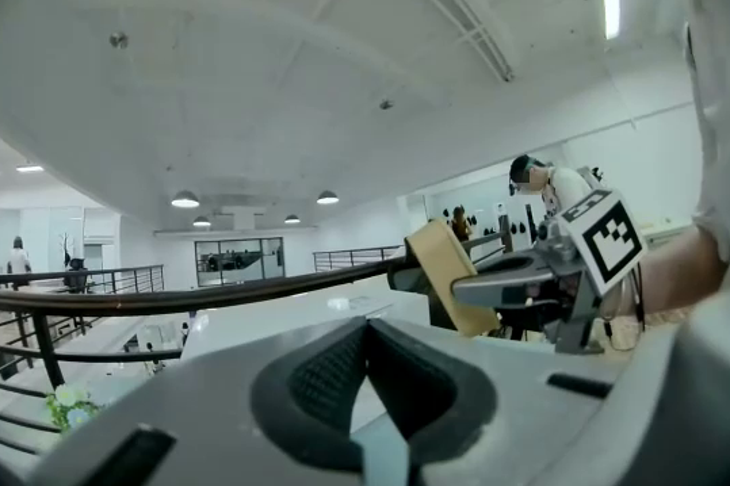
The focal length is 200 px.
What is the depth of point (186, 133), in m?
2.76
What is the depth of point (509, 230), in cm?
294.9
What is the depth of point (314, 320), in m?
0.32
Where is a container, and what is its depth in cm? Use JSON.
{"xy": [444, 276], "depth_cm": 21.7}
